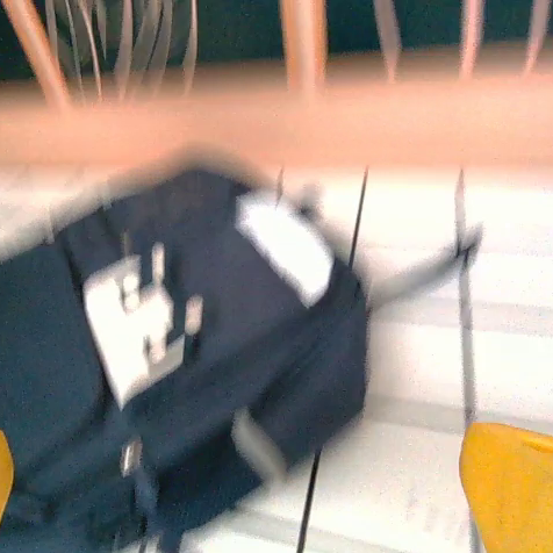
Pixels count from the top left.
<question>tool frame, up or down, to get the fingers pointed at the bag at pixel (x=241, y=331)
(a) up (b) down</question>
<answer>(b)</answer>
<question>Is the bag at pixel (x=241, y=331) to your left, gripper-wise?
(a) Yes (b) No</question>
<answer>(b)</answer>
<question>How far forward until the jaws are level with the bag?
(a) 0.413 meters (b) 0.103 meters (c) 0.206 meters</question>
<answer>(c)</answer>
